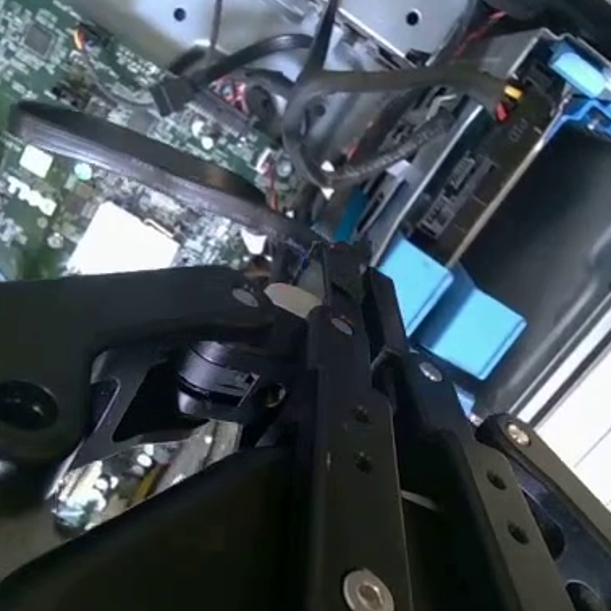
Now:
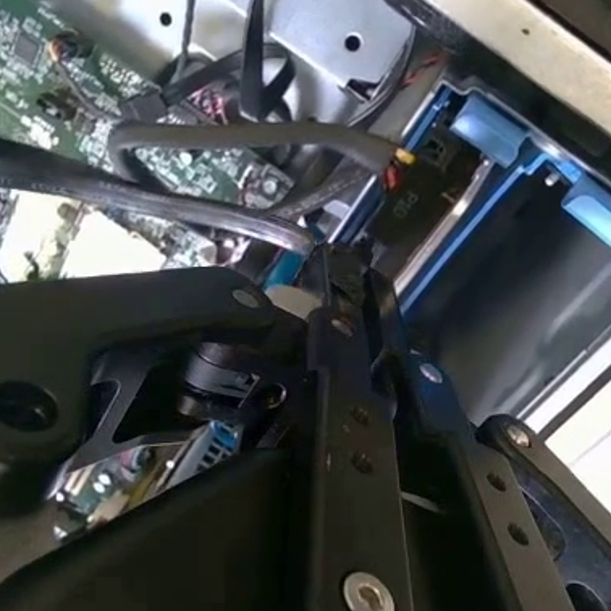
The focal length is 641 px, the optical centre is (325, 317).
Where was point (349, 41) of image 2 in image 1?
[410, 16]
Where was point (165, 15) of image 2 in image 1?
[179, 10]
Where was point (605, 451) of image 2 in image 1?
[576, 401]
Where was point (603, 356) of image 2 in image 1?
out of view
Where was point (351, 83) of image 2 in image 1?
[409, 53]
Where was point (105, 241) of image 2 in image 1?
[117, 230]
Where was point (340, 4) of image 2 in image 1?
out of view
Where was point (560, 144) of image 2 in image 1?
out of view
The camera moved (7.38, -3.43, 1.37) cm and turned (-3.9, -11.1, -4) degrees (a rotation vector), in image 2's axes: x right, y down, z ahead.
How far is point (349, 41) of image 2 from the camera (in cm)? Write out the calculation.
Match in image 1: (410, 16)
Lens distortion: small
Corrected for the turn = (410, 16) rotated by (3.9, 11.1, 4) degrees = (572, -44)
Shift in x = 572 − 349 = 223 px
Pixels from centre = 572 − 325 = 247 px
Depth = (focal length × move right − pixels from centre × move ahead) / shift = (641 × 7.38 − 247 × 1.37) / 223 = (4730.58 − 338.39) / 223 = 4392.19 / 223 = 19.7 cm
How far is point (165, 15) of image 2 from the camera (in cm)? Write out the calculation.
Match in image 1: (179, 10)
Lens distortion: small
Corrected for the turn = (179, 10) rotated by (3.9, 11.1, 4) degrees = (326, -43)
Shift in x = 326 − 165 = 161 px
Pixels from centre = 326 − 325 = 1 px
Depth = (focal length × move right − pixels from centre × move ahead) / shift = (641 × 7.38 − 1 × 1.37) / 161 = (4730.58 − 1.37) / 161 = 4729.21 / 161 = 29.4 cm
